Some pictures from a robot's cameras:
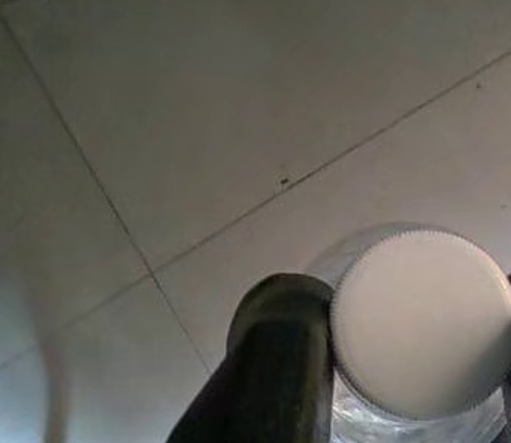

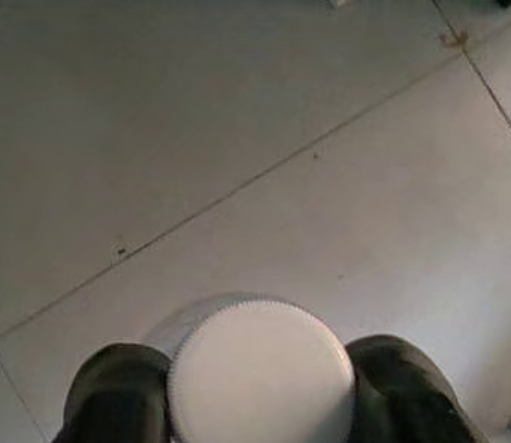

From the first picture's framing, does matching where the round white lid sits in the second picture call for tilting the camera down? no
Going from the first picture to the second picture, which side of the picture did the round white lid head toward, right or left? left
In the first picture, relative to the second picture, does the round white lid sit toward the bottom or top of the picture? top
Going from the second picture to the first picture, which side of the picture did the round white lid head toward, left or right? right
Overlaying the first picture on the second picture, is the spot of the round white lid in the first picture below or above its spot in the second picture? above
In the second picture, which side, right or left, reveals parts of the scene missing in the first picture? right
